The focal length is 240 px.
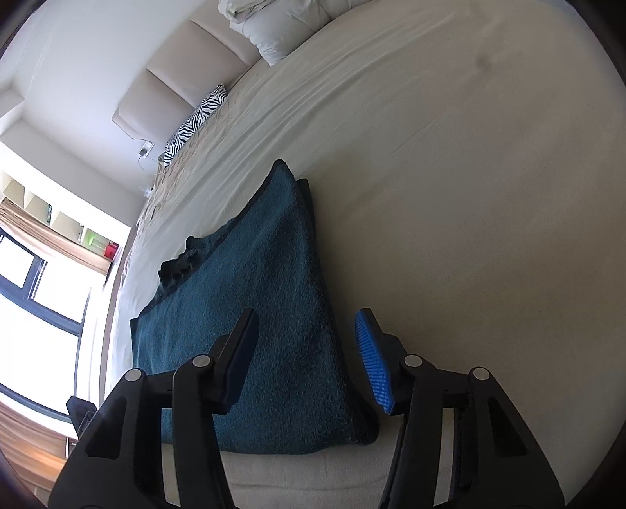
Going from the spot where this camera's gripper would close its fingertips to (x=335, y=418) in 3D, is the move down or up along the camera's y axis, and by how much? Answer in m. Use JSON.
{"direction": "down", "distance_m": 0.057}

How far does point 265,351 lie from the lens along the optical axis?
6.57 inches

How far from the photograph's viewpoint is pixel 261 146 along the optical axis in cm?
38.7

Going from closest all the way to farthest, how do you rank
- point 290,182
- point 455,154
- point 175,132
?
point 455,154 < point 290,182 < point 175,132

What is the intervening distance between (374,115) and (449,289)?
0.200 m

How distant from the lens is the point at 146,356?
34.3 centimetres

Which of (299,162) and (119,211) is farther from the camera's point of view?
(119,211)

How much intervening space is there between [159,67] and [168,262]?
5.029ft

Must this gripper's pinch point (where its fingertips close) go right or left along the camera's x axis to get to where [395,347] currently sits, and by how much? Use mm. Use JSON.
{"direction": "right", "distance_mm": 35}

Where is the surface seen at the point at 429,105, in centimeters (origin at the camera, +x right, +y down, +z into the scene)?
(12.1, -13.9, 18.0)

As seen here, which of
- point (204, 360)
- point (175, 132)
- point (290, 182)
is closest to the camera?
point (204, 360)

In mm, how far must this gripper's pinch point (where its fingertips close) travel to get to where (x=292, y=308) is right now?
42

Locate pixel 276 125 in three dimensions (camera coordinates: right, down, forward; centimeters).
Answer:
(-5.0, -22.1, 38.8)

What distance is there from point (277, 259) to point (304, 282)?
4.2cm

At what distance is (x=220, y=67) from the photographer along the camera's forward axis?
1128mm

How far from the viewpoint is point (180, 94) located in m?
1.211

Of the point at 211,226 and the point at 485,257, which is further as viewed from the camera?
the point at 211,226

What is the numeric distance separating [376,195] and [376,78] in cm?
20.3

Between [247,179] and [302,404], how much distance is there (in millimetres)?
330

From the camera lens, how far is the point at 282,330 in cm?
16.6

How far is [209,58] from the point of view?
1.066 m

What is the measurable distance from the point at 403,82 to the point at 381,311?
257 millimetres

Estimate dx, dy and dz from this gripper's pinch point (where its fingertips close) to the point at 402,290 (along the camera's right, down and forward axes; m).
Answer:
(0.060, -0.011, 0.012)

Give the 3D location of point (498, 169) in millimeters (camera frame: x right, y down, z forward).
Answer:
(135, -55, 120)

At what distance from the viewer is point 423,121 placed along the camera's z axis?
0.586 ft

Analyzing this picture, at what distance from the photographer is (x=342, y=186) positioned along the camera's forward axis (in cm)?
21.6
